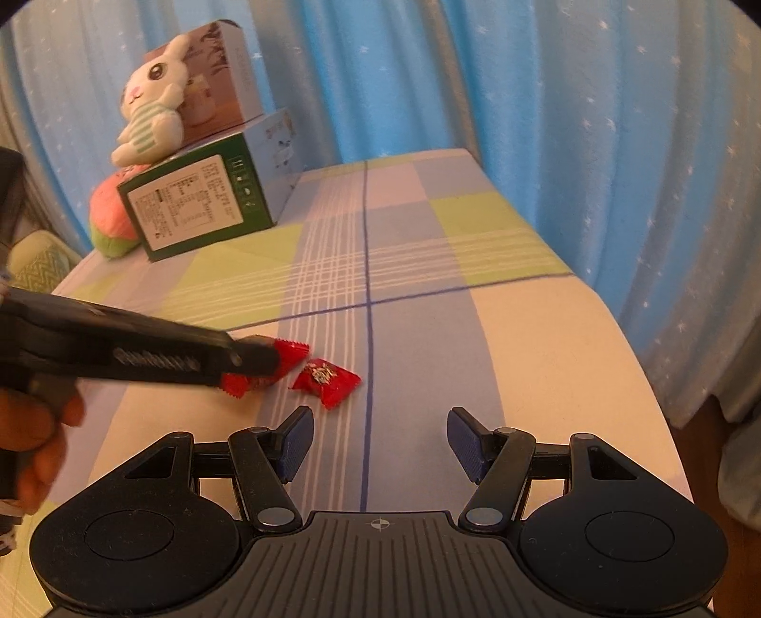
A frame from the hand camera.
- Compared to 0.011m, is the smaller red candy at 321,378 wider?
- yes
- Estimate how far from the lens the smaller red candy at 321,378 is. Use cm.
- 20.7cm
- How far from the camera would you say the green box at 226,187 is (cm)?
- 37.2cm
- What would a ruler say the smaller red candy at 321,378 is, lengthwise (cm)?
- 3.3cm
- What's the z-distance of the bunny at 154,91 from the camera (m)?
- 0.313m
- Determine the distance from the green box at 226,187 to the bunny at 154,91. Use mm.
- 188mm
